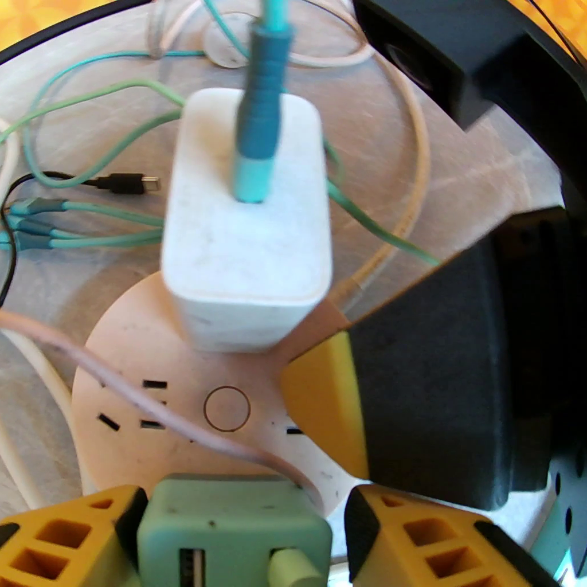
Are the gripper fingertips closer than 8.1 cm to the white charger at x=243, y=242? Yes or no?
Yes.
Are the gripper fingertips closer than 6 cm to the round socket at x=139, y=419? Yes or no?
Yes.
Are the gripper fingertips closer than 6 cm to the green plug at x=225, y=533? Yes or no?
Yes.
